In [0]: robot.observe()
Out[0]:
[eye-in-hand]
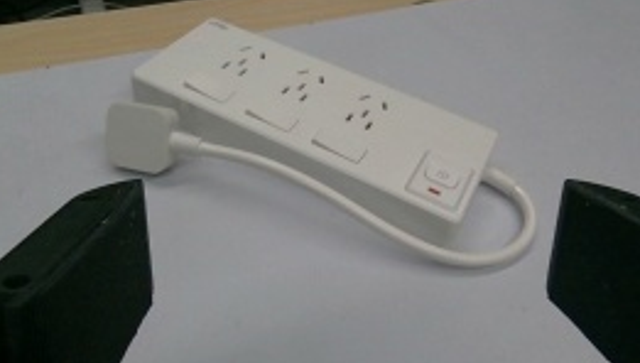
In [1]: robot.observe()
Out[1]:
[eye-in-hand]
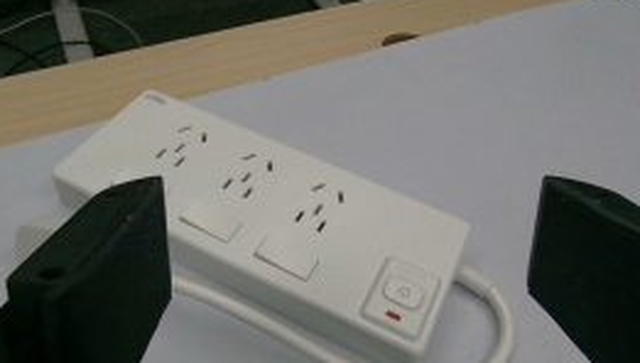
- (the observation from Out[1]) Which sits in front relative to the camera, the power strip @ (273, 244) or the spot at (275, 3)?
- the power strip @ (273, 244)
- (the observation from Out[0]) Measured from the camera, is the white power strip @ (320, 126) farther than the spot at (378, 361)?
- yes
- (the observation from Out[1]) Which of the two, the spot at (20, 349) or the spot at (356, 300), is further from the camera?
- the spot at (356, 300)
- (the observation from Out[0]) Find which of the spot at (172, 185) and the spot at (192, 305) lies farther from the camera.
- the spot at (172, 185)
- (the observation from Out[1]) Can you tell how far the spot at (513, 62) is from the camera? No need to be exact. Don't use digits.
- forty-three centimetres
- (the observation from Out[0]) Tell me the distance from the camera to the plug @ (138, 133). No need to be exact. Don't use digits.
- twenty-nine centimetres
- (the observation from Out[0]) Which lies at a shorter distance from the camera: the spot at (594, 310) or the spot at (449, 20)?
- the spot at (594, 310)
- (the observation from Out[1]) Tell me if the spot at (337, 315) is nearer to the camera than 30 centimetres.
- yes
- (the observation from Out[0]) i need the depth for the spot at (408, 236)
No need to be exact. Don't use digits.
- twenty-seven centimetres
